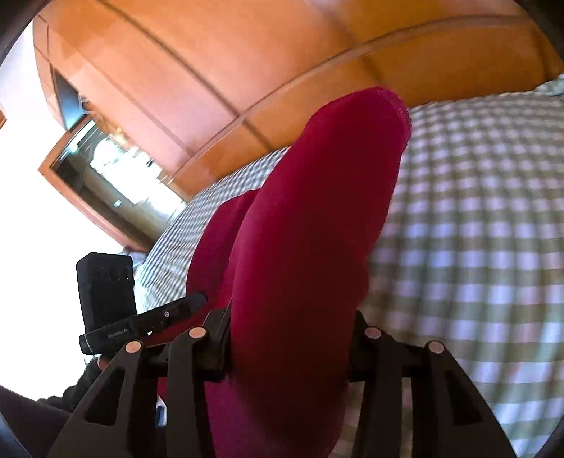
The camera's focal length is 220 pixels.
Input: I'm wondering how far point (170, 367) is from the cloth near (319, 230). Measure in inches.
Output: around 3.2 inches
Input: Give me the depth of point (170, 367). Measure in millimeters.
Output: around 56 millimeters
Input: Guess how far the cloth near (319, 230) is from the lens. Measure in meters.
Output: around 0.096 meters
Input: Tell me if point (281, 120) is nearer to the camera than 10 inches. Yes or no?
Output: no
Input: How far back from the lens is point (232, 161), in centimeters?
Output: around 76.1 centimeters
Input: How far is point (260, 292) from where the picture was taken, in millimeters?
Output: around 87 millimeters
